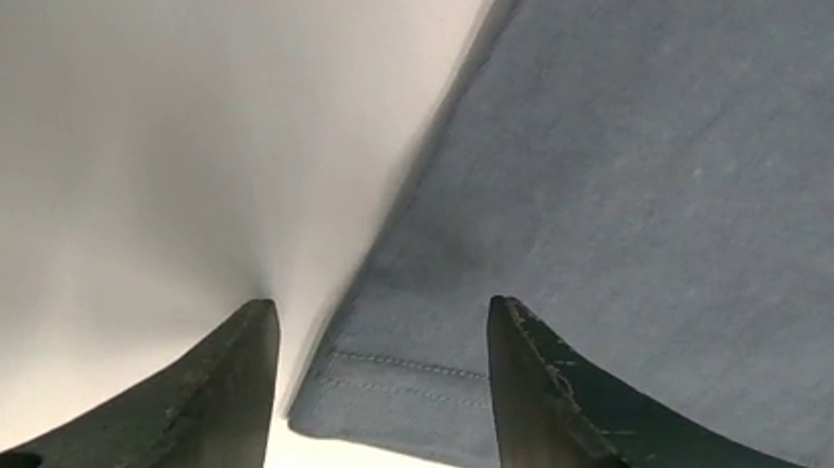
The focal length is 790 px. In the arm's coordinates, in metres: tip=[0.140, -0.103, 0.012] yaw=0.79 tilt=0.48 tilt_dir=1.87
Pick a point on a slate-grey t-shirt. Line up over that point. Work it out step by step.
Slate-grey t-shirt: at (742, 97)
Spot straight below the gripper: (368, 296)
Error right in the picture ≈ 0.075 m
Error up in the picture ≈ 0.035 m
Picture right, in the arm's axes = (cos(yaw), sin(yaw)) = (cos(0.79), sin(0.79)) = (0.704, 0.710)
Picture up, in the arm's axes = (-sin(yaw), cos(yaw)) = (-0.710, 0.704)
Move = error right × picture right + error up × picture up = 0.075 × (0.704, 0.710) + 0.035 × (-0.710, 0.704) = (0.028, 0.078) m
Goal = tip + move = (0.140, -0.103) + (0.028, 0.078) = (0.168, -0.025) m
Length of the move = √(0.028² + 0.078²) = 0.083 m
Lined up before the move (within 0.02 m)? 0.083 ≥ 0.02, so no
